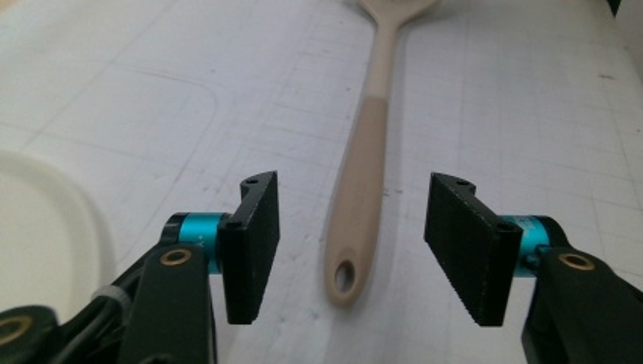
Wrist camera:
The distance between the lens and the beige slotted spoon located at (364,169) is 17.4 cm.
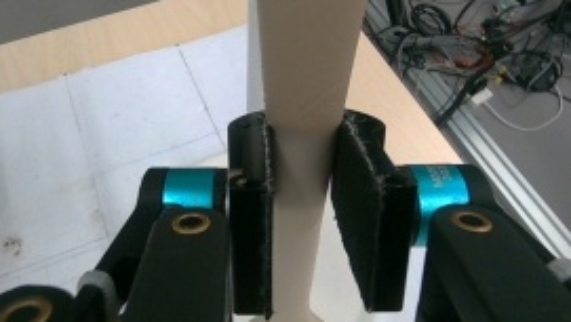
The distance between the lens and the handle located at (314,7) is 7.4 cm.
